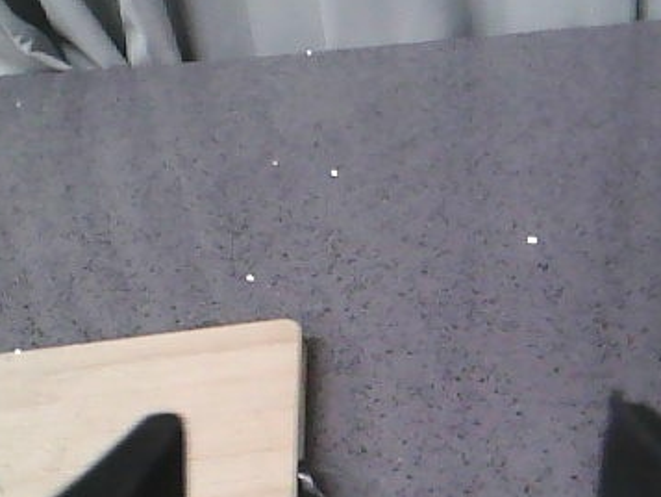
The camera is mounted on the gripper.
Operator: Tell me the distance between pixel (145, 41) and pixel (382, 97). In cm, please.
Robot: 19.3 cm.
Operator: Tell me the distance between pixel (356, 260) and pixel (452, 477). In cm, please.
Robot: 15.1 cm.
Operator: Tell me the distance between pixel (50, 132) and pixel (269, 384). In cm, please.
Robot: 32.5 cm.
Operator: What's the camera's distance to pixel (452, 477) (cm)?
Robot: 37.1 cm.
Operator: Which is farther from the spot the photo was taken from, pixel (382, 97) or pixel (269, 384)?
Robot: Pixel (382, 97).
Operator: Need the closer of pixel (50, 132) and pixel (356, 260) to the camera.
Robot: Pixel (356, 260).
